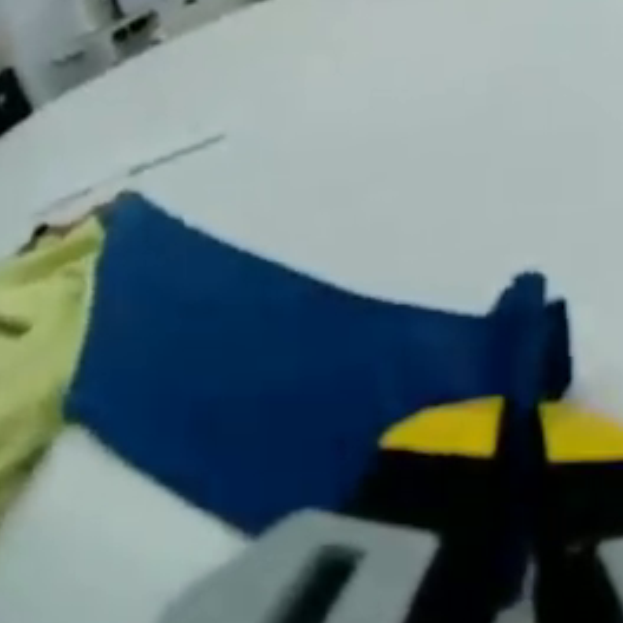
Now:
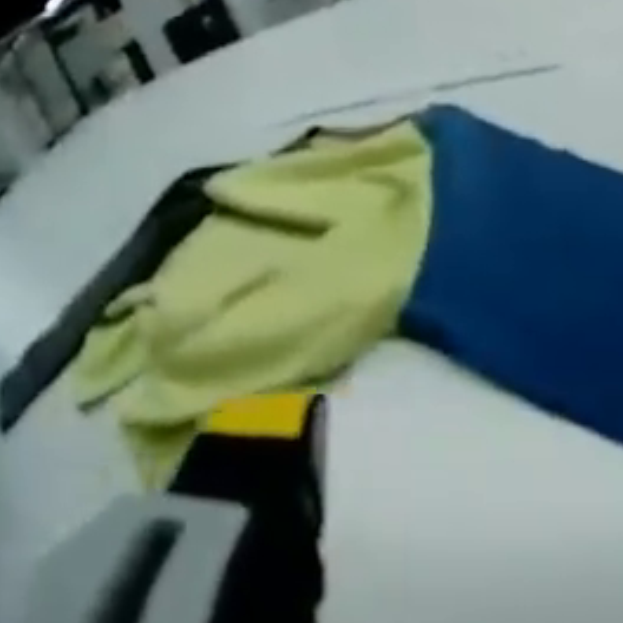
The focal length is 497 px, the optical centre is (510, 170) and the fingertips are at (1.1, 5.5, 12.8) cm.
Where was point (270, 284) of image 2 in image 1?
out of view
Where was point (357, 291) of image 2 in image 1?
[36, 389]
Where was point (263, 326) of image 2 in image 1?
out of view
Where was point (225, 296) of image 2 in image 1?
out of view
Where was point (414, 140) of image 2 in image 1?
[95, 234]
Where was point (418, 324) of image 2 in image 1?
[79, 413]
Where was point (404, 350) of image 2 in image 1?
[78, 434]
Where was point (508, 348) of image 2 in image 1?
[132, 429]
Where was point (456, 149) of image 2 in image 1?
[119, 241]
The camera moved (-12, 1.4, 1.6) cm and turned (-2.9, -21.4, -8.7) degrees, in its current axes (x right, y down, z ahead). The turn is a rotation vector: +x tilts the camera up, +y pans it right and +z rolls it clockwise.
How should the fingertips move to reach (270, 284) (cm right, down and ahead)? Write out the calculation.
Match in image 1: out of view, so can't triangulate
Depth ≈ 23.9 cm
Right of the camera ≈ -12.8 cm
Down from the camera ≈ 6.1 cm
Offset = (right, down, depth) - fingertips = (-12.8, 6.1, 23.9) - (1.1, 5.5, 12.8) = (-13.9, 0.6, 11.1) cm
Between the fingers? no
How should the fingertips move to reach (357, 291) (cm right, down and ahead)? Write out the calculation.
Match in image 1: (36, 389)
Lens distortion: too large to triangulate
Depth ≈ 22.7 cm
Right of the camera ≈ -7.4 cm
Down from the camera ≈ 5.8 cm
Offset = (right, down, depth) - fingertips = (-7.4, 5.8, 22.7) - (1.1, 5.5, 12.8) = (-8.5, 0.3, 9.9) cm
Between the fingers? no
